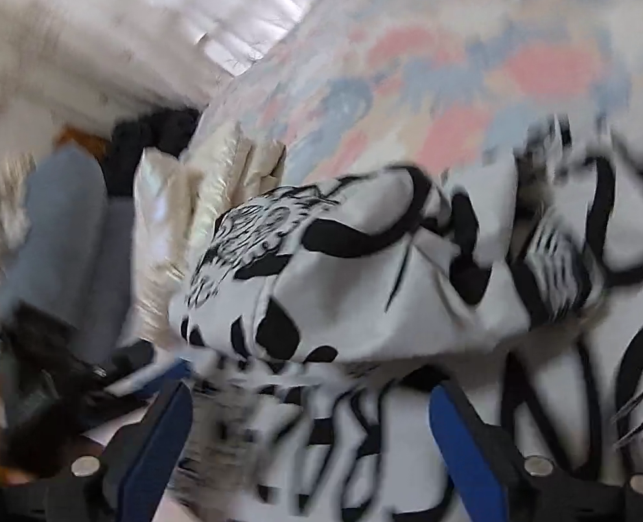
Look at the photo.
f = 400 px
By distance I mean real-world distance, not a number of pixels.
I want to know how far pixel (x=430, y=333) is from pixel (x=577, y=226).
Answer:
13.3 cm
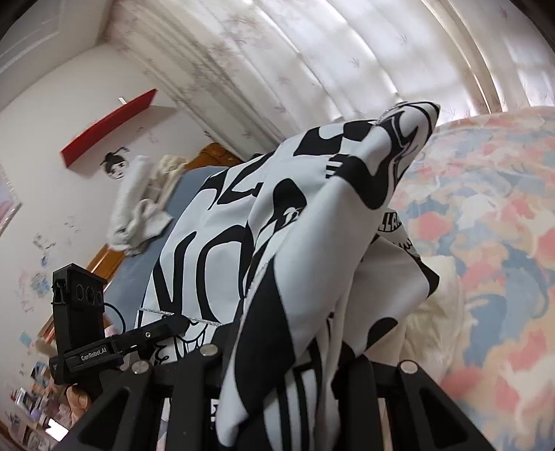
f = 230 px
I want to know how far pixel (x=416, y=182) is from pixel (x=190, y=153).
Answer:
131.7 cm
